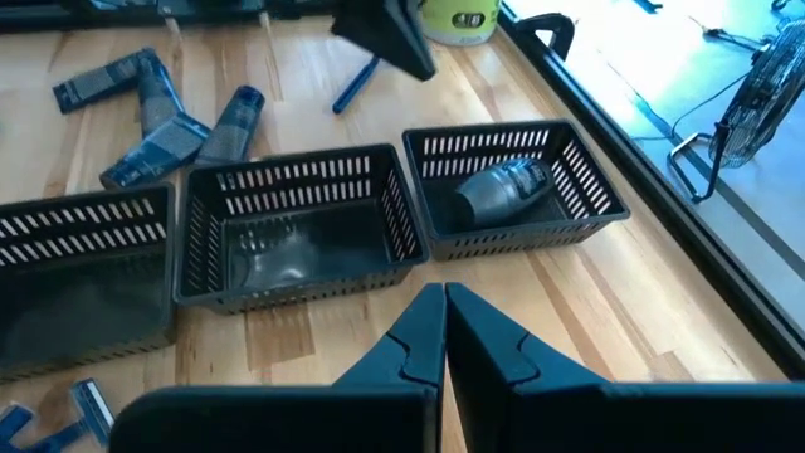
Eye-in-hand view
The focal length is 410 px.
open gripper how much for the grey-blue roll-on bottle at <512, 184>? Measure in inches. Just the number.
1.7
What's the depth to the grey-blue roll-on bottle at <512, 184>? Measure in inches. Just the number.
12.7
